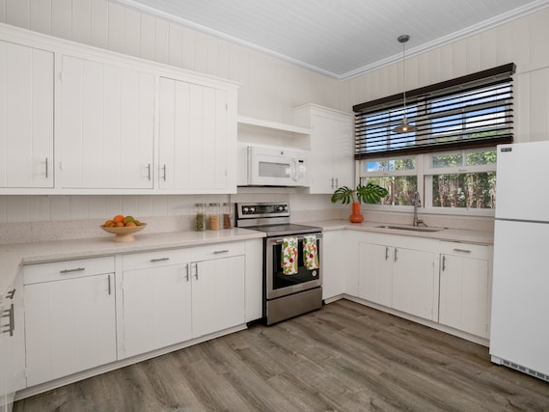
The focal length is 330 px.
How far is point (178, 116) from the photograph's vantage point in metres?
2.81

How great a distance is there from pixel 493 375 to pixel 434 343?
1.74 feet

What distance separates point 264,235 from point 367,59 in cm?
254

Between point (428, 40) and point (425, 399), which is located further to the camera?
point (428, 40)

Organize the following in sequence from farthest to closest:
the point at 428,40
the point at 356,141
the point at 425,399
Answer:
the point at 356,141, the point at 428,40, the point at 425,399

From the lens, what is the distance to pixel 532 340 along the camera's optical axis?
7.12 ft

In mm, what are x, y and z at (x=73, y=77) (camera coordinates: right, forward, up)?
(-1394, 2336, 895)

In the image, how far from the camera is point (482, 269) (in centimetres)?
260

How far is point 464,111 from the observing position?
127 inches

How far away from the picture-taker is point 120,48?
285cm

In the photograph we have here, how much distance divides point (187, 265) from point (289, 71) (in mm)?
2686

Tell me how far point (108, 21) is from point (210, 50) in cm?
94

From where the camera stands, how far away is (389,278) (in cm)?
334

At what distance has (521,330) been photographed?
2218 millimetres

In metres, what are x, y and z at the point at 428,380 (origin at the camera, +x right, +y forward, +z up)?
(1.06, 2.20, -1.19)

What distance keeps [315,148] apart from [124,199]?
2.17 meters

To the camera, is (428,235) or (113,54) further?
(428,235)

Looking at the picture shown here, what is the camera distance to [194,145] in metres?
2.91

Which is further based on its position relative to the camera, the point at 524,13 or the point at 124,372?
the point at 524,13

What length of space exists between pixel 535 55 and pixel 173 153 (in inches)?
129

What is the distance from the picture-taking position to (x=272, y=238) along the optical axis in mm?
3066

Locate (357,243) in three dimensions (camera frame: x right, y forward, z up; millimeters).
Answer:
(941, 3658, -424)

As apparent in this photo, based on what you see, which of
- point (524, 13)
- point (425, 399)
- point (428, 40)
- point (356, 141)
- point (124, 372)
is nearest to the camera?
point (425, 399)
